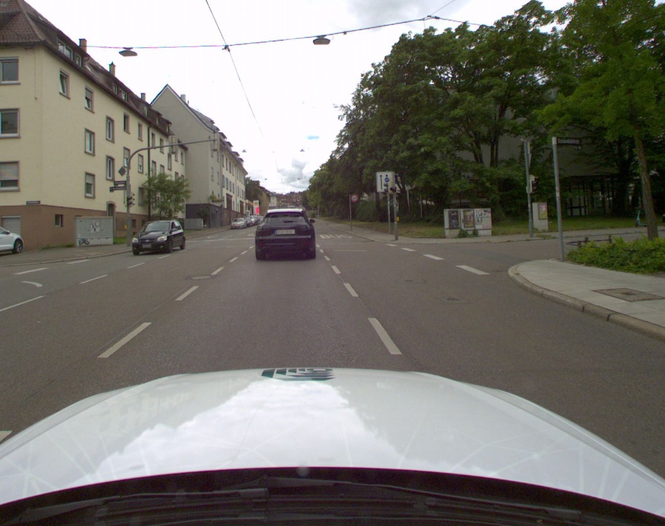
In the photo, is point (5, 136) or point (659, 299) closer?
point (659, 299)

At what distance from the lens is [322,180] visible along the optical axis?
69762 millimetres

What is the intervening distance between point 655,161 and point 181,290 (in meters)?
36.6

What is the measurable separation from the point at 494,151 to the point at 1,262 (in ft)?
100

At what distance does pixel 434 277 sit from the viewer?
31.6 feet

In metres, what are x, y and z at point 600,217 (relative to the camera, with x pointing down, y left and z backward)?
(-3.84, -21.08, -36.65)

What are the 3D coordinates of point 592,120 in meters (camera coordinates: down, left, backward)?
(-3.71, -6.70, -11.63)

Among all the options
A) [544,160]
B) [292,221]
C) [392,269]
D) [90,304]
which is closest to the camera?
[90,304]

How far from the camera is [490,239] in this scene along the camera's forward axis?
21.6 metres

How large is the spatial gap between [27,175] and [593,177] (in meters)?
44.6

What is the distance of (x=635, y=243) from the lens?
34.6 feet

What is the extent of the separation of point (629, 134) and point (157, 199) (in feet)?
120

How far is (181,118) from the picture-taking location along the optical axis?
51427 mm

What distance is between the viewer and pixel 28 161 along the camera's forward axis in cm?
2138

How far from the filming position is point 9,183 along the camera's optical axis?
21724 millimetres

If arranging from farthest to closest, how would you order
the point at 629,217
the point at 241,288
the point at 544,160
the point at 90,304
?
the point at 544,160
the point at 629,217
the point at 241,288
the point at 90,304

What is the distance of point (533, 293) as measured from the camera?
26.0ft

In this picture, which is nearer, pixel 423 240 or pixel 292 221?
pixel 292 221

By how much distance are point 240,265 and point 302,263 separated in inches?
71.1

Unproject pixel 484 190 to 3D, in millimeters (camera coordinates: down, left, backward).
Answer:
(-4619, -9476, -28167)

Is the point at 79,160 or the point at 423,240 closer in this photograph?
the point at 423,240

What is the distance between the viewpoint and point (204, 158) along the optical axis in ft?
171

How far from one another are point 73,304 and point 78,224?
18.3m
